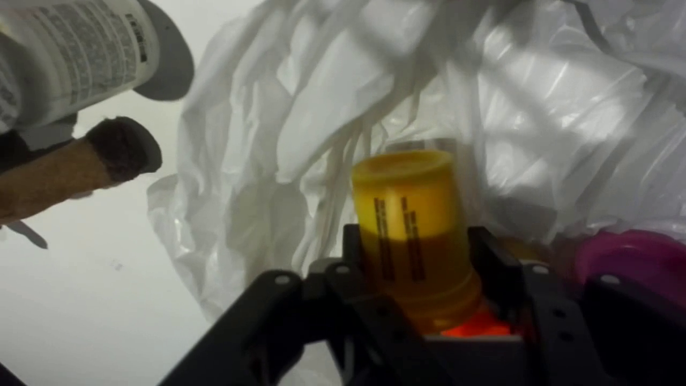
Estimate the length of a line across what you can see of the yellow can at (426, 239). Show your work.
Physical size ≈ 3.8 cm
Edge pixels: (364, 253), (466, 231)
Apparent size = √((466 - 364)² + (253 - 231)²) = 104 px
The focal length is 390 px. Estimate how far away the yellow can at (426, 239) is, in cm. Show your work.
Depth = focal length · physical size / apparent size = 390 · 3.8 / 104 = 14.2 cm
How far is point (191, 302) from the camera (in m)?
0.292
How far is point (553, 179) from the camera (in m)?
0.164
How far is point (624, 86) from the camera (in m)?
0.141
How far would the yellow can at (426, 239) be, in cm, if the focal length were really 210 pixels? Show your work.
Depth = focal length · physical size / apparent size = 210 · 3.8 / 104 = 7.7 cm
